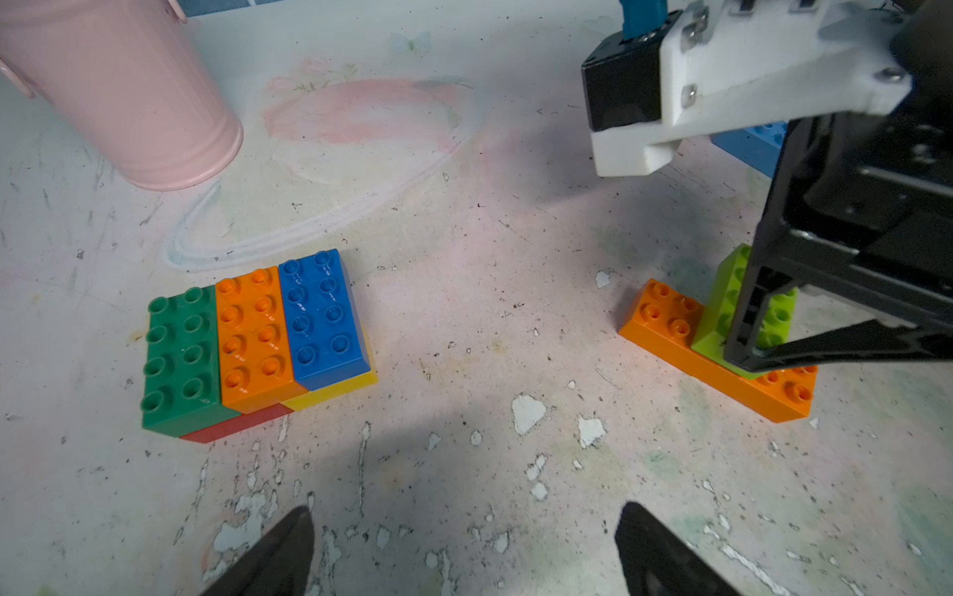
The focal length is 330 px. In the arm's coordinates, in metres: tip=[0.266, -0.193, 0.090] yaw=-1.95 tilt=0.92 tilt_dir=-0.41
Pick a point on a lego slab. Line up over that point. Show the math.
Lego slab: at (252, 340)
Going straight down, the gripper lands at: (458, 501)
Offset right in the image ≈ -0.101 m
Offset up in the image ≈ 0.066 m
Image right, in the arm's axes = (cos(yaw), sin(yaw)) = (cos(-1.95), sin(-1.95)) = (-0.370, -0.929)
Image up, in the arm's axes = (-sin(yaw), cos(yaw)) = (0.929, -0.370)
Move = offset right × image right + offset up × image up = -0.101 × (-0.370, -0.929) + 0.066 × (0.929, -0.370) = (0.099, 0.069) m
New position = tip + move = (0.266, -0.193) + (0.099, 0.069) = (0.365, -0.124) m
Distance to move = √(0.099² + 0.069²) = 0.121 m
Lined up already (within 0.02 m)? 0.121 ≥ 0.02, so no
